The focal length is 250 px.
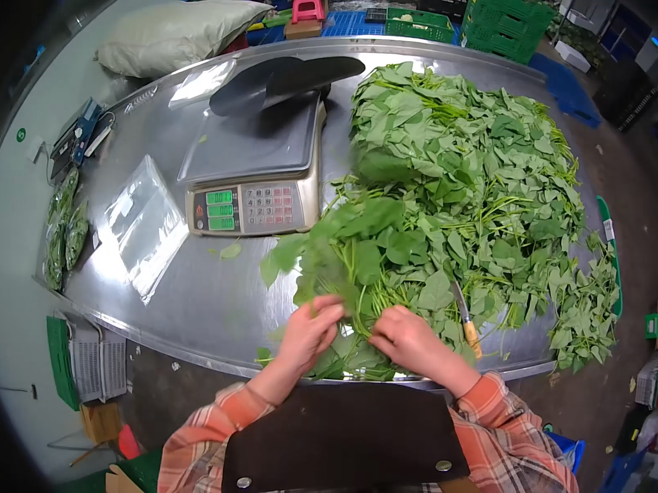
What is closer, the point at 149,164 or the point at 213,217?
the point at 213,217

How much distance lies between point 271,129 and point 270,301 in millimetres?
371

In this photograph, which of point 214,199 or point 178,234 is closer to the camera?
point 214,199

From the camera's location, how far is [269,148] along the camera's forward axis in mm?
503

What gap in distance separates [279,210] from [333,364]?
1.053ft

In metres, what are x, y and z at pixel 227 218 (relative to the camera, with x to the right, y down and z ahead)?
(-0.230, -0.063, 0.538)

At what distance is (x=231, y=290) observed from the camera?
0.533 m

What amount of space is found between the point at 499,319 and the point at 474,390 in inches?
10.10

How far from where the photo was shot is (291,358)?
1.024ft

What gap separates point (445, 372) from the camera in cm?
27.8

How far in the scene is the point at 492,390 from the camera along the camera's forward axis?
0.256m

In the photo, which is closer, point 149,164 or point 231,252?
point 231,252

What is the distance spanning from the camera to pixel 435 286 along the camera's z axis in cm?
42.8

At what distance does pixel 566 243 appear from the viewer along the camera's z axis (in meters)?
0.348

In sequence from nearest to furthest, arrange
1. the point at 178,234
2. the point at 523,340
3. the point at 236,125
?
the point at 523,340, the point at 236,125, the point at 178,234

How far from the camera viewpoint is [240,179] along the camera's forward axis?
51.0cm

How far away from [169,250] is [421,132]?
2.154 ft

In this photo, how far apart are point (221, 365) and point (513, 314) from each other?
0.631 metres

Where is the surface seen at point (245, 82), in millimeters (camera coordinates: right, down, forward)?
(-216, -396, 499)

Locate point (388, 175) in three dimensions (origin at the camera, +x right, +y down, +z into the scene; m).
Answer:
(0.109, -0.132, 0.449)

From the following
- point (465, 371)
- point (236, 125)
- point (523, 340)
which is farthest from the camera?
point (236, 125)

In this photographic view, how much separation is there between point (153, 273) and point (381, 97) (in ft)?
2.277

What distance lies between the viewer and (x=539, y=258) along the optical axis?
0.401 metres
